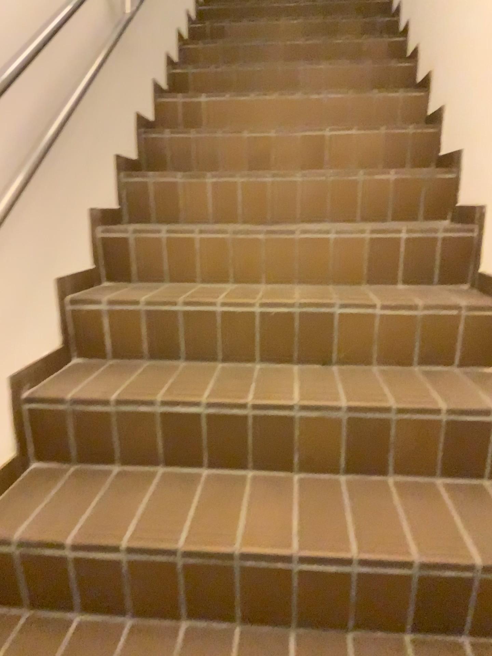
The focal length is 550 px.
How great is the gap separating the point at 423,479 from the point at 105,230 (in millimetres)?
1189

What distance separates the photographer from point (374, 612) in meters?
1.03

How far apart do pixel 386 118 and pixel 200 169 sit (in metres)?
0.80

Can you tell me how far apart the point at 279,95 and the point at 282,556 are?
2.08 metres

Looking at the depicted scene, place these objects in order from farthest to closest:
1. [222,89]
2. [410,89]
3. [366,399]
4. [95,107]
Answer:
[222,89] > [410,89] > [95,107] > [366,399]

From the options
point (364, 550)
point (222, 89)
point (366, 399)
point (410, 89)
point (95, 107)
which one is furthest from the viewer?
point (222, 89)

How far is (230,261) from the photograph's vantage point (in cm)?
177

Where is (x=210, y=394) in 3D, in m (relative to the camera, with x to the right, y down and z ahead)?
(-0.08, 0.17, 1.29)

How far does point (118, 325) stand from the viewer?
1.55 m

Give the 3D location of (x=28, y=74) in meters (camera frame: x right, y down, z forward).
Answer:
(-0.51, -0.58, 1.29)

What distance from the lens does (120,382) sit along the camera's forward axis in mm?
1371

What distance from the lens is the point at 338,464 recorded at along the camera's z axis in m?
1.28

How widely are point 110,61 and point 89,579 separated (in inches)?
61.6

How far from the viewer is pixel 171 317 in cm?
153

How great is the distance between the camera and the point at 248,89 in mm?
2551

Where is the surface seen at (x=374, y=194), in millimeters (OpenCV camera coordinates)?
(454, -443, 1932)

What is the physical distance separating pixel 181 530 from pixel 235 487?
0.18m

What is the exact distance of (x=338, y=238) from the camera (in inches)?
66.9

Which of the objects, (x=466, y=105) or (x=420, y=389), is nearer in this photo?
(x=420, y=389)

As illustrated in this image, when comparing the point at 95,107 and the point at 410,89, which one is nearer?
the point at 95,107

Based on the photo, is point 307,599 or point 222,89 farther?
point 222,89

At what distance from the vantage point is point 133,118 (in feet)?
6.87

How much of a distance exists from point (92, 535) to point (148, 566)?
4.9 inches
